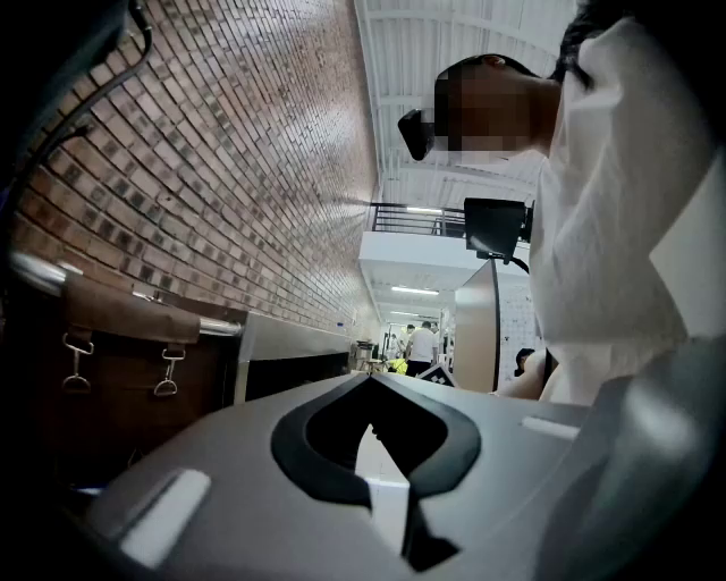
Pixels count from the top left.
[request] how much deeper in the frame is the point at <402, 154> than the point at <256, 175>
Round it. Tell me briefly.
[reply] The point at <402, 154> sits deeper in the scene than the point at <256, 175>, by 2.7 metres.
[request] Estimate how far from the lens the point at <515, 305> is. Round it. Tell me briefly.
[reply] The camera sees the point at <515, 305> at a depth of 1.8 metres.
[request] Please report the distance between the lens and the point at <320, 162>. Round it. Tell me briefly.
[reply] Measured from the camera, the point at <320, 162> is 1.3 metres away.
